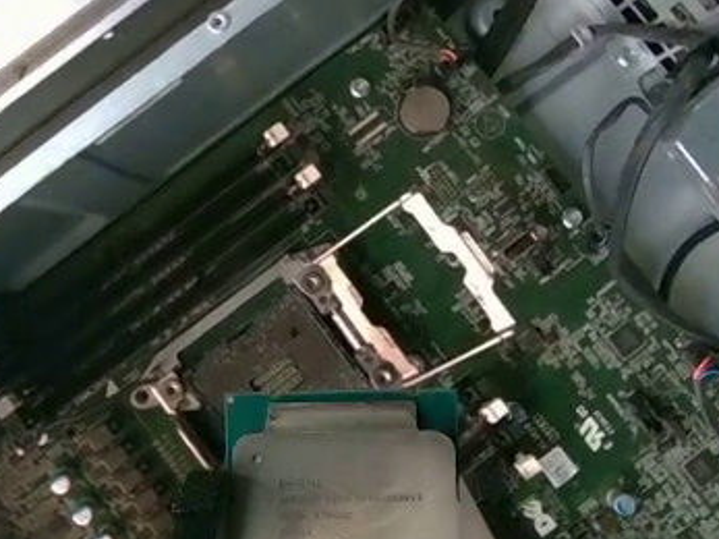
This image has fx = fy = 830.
Question: Which of the two, point (309, 32) or the cpu cover at (442, 272), is further from the camera? Use a full sentence.
Answer: Between point (309, 32) and the cpu cover at (442, 272), the one lying at greater depth is the cpu cover at (442, 272).

Question: Which is at a greater distance from the camera, point (212, 19) or point (465, 117)? Use a full sentence.
Answer: Depth comparison of point (212, 19) and point (465, 117): the farther is point (465, 117).

Question: Is point (556, 504) out past 200 millimetres from the camera? Reply YES or NO.
Answer: YES.

Question: How far is point (417, 231) from where the picture was taken, in mm? No need to be exact. Use a full sentence.
Answer: Looking through the camera, point (417, 231) is about 337 millimetres away.

